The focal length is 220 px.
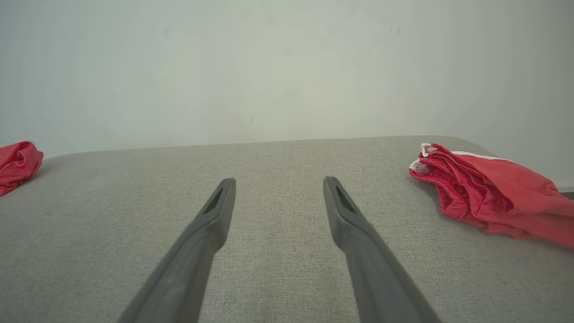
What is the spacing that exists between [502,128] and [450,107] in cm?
17.8

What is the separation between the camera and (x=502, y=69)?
1.725ft

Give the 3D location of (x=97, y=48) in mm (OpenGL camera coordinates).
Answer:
(-506, 341, -555)

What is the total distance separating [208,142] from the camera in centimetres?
67.1

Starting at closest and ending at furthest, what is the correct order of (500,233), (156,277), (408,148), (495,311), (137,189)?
1. (156,277)
2. (495,311)
3. (500,233)
4. (137,189)
5. (408,148)

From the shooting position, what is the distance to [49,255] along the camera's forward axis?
0.231 meters

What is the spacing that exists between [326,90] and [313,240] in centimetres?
46.7

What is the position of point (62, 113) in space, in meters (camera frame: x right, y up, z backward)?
(-0.705, 0.198, -0.648)

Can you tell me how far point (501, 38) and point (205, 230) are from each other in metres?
0.774

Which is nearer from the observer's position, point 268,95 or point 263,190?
point 263,190

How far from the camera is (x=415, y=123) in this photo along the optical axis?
606 millimetres

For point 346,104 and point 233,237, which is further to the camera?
point 346,104

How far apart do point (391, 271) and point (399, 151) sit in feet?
1.199

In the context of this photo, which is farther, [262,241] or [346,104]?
[346,104]

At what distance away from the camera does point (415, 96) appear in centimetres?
57.3

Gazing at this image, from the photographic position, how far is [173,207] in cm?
28.0

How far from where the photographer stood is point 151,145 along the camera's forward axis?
0.683 m

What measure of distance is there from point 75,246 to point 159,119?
0.495 metres

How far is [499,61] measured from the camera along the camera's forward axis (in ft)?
1.699

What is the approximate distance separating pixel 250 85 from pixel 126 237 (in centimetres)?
46.9

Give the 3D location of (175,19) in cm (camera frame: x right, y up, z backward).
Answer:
(-27.2, 38.2, -51.7)

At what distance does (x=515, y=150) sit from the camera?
0.627m

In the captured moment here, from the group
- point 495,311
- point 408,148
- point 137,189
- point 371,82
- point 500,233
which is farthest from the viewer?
point 371,82
